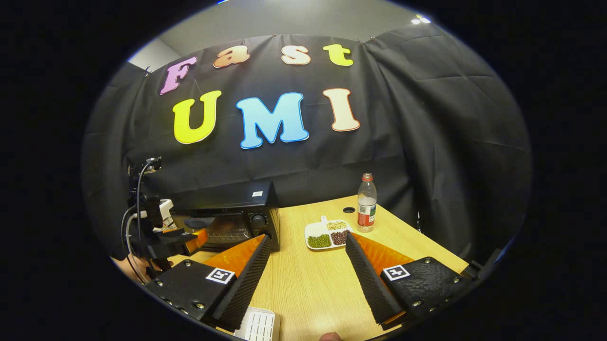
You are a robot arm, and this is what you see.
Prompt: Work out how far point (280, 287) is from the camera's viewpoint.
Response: It's 0.248 meters away.

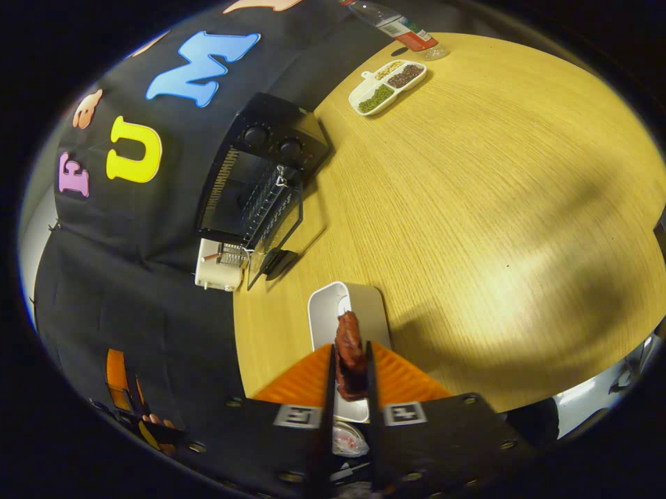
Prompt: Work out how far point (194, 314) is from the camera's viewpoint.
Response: It's 1.086 meters away.

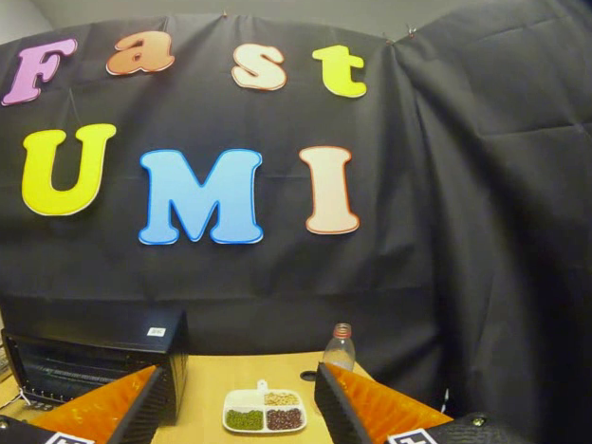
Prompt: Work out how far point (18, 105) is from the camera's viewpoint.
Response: It's 0.617 meters away.

